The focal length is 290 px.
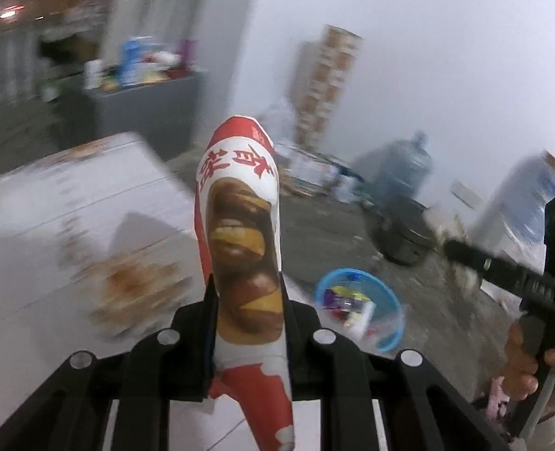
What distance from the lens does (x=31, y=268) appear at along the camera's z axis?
21.4cm

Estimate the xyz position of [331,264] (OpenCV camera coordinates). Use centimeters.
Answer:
(20.7, 14.9, 107.8)

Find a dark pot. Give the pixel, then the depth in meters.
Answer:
(404, 236), 1.109 meters

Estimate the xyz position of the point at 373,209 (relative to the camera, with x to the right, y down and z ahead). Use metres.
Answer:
(0.515, -0.081, 1.475)

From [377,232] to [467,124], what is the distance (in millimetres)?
788

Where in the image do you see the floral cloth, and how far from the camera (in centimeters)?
(7, 226), 22.9 centimeters

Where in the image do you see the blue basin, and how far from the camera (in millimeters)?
(333,273), 737 millimeters

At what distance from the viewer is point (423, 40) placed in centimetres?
112.4

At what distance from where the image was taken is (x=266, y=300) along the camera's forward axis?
86 mm

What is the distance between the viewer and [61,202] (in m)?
0.287

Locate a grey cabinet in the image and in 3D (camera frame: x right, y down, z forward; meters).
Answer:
[144, 110], at (-0.497, -0.438, 0.935)

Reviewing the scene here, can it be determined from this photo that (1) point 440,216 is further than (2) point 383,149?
No

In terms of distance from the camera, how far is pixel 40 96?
56.89 inches

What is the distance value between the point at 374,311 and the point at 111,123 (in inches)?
41.22

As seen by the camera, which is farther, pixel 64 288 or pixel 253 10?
pixel 253 10

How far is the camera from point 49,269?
0.735 ft

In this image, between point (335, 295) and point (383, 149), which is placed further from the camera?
point (383, 149)

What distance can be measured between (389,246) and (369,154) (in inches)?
25.56

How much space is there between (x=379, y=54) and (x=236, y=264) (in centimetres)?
160.9

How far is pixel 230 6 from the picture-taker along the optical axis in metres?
1.012

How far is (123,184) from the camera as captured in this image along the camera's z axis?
0.349m
